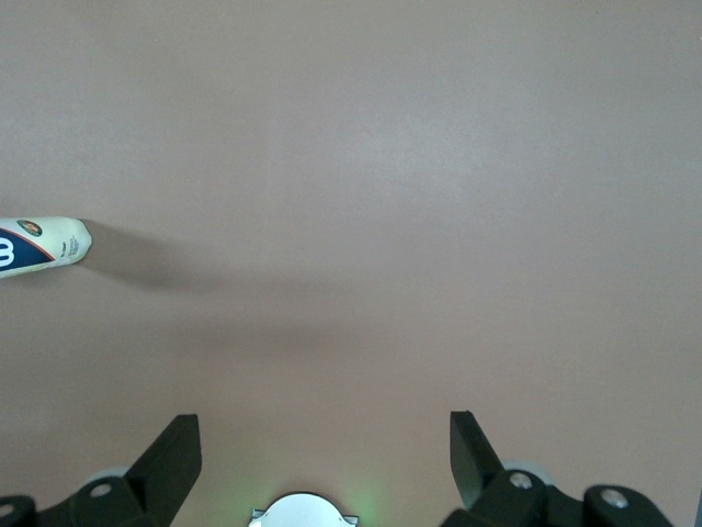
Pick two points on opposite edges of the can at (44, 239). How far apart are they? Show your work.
True size ≈ 6.9 cm
Edges: (44, 218), (46, 268)
Size in pixels = √((46 − 44)² + (268 − 218)²) = 50 px
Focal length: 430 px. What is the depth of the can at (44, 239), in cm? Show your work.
Depth = focal length × true size ÷ size in pixels = 430 × 6.9 ÷ 50 = 59.3 cm
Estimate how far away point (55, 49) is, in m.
0.621
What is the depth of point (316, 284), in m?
0.668
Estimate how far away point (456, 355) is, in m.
0.684
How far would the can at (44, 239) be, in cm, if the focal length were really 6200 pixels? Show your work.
Depth = focal length × true size ÷ size in pixels = 6200 × 6.9 ÷ 50 = 855.6 cm
